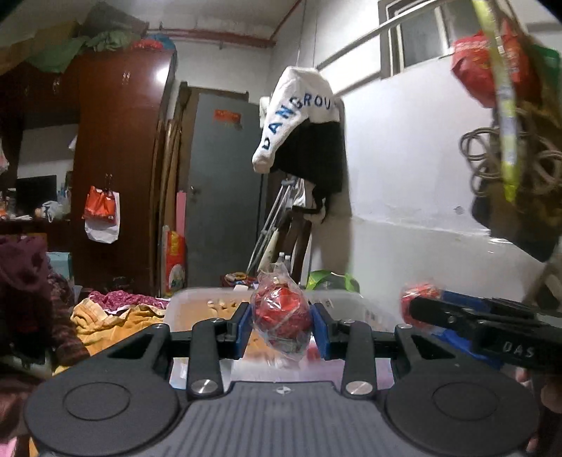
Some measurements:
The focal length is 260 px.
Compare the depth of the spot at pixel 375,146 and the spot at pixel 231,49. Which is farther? The spot at pixel 231,49.
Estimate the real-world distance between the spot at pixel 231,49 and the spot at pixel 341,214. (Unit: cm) Approximately 254 cm.
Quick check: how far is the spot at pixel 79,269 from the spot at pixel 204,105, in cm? Approximately 195 cm.
